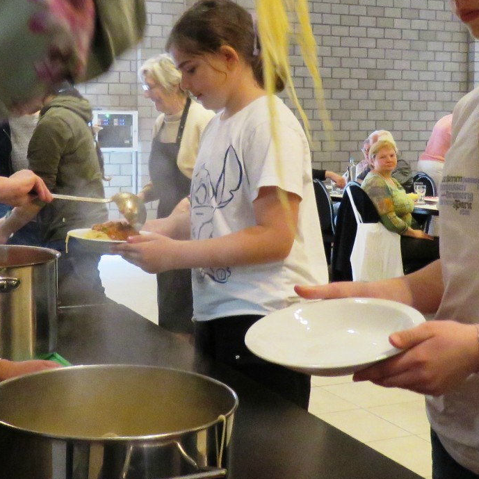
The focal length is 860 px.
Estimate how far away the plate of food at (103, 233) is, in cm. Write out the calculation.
Endpoints: (67, 235), (138, 231)
True size ≈ 19.1 cm
Apparent size = √((138 - 67)² + (235 - 231)²) = 71 px
Depth = focal length × true size / apparent size = 860 × 19.1 / 71 = 231.4 cm
